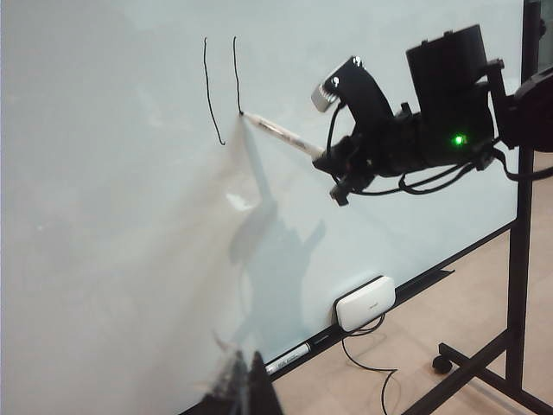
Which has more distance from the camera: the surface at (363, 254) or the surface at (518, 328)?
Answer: the surface at (518, 328)
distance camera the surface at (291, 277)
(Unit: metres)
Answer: approximately 0.639 meters
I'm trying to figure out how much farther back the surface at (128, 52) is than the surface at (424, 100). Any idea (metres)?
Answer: approximately 0.089 meters
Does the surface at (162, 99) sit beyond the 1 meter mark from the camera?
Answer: no
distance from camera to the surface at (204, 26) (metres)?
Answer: approximately 0.476 meters
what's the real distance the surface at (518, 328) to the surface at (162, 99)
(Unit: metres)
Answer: approximately 1.102 meters
